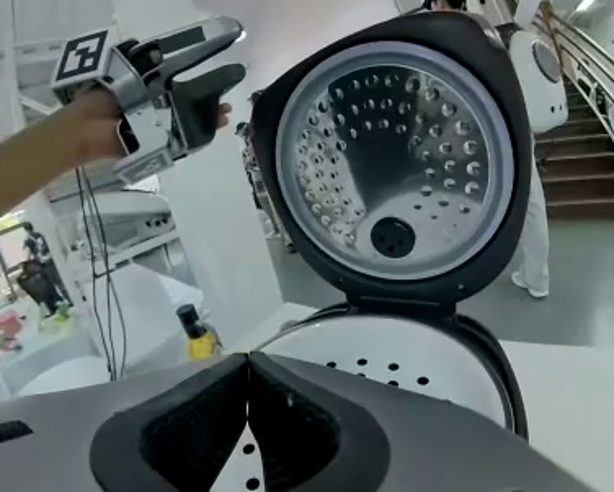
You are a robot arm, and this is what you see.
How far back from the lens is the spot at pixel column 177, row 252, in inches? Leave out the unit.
150.1

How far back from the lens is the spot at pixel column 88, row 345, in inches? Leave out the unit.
39.3

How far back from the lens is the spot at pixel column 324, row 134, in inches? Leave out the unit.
9.5

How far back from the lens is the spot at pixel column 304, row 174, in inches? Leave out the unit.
10.7

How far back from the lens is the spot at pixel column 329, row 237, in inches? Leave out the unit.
11.8

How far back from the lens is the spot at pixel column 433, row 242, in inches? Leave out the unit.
9.6

